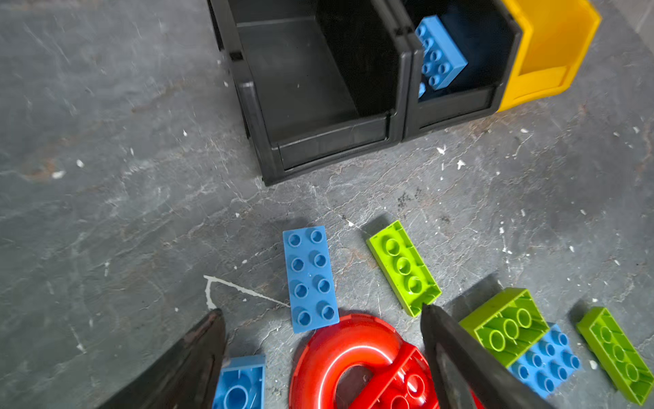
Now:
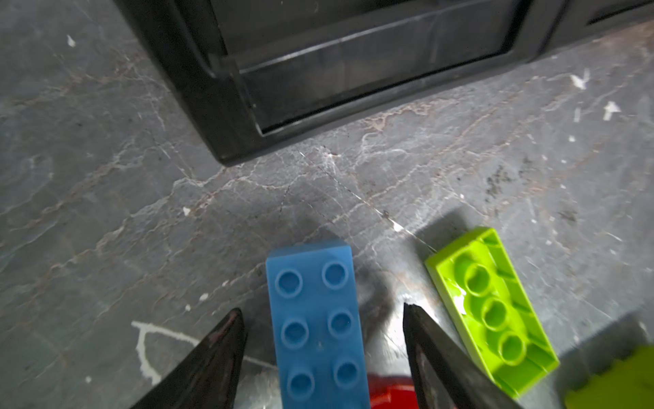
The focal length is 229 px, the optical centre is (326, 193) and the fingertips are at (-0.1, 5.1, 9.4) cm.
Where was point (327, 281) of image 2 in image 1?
[313, 240]
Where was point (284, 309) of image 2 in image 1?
[292, 253]
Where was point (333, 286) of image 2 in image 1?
[316, 242]
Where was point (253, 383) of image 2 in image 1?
[271, 314]
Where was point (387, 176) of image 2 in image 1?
[343, 197]
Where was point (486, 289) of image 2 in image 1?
[398, 252]
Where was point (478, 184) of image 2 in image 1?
[393, 201]
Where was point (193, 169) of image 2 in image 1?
[241, 193]
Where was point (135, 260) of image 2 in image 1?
[208, 241]
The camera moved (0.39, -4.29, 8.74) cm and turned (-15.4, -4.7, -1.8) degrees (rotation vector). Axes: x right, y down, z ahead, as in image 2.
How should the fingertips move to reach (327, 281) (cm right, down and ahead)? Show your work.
In image 1: (313, 240)
Lens distortion: small
Without the rotation = (313, 240) rotated by (15.4, 4.7, 1.8) degrees = (331, 178)
Disparity in y = 178 - 281 = -103 px
Pixels from centre = 178 - 193 = -15 px
Depth = (focal length * move down - pixels from centre * move ahead) / disparity = (229 * (-4.29) - (-15) * 8.74) / (-103) = (-982.41 - (-131.1)) / (-103) = -851.31 / (-103) = 8.3 cm
Right of the camera ≈ 0.0 cm
Down from the camera ≈ 3.0 cm
Offset = (right, down, depth) - fingertips = (0.0, 3.0, 8.3) - (-0.1, 5.1, 9.4) = (0.1, -2.1, -1.1) cm
Would the fingertips close on that exact spot? no
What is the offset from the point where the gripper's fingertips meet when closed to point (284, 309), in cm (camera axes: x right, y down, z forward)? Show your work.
In image 1: (292, 253)
Lens distortion: small
Without the rotation = (292, 253) rotated by (15.4, 4.7, 1.8) degrees = (311, 189)
Disparity in y = 189 - 309 = -120 px
Pixels from centre = 189 - 193 = -4 px
Depth = (focal length * move down - pixels from centre * move ahead) / disparity = (229 * (-4.29) - (-4) * 8.74) / (-120) = (-982.41 - (-34.96)) / (-120) = -947.45 / (-120) = 7.9 cm
Right of the camera ≈ -1.5 cm
Down from the camera ≈ 3.7 cm
Offset = (right, down, depth) - fingertips = (-1.5, 3.7, 7.9) - (-0.1, 5.1, 9.4) = (-1.4, -1.4, -1.5) cm
Would the fingertips close on that exact spot? no
